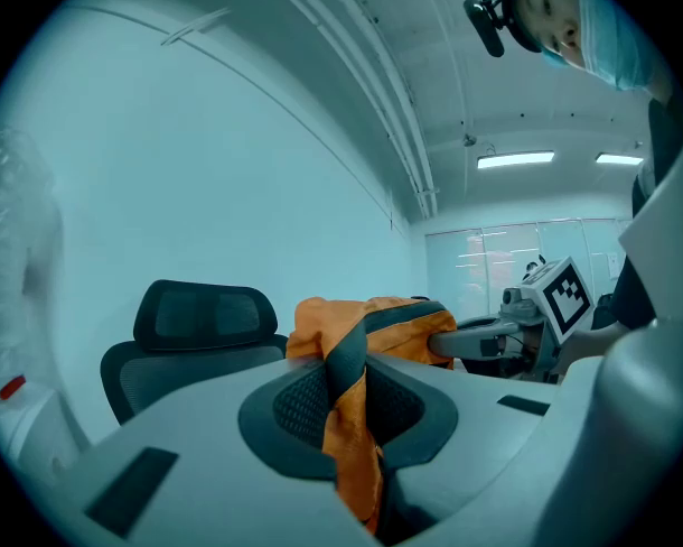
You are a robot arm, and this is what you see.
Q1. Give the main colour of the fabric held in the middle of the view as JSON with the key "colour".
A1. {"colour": "orange"}

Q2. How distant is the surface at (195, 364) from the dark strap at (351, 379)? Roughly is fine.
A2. 46 cm

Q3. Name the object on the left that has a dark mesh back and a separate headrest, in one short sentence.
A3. It is an office chair.

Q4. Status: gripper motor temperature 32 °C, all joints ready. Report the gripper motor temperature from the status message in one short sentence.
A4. The gripper motor temperature is 32 °C.

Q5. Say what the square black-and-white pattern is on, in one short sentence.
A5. The square black-and-white pattern is on the side of a white box-shaped object.

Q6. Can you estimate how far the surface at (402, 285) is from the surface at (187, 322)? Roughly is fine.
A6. 249 cm

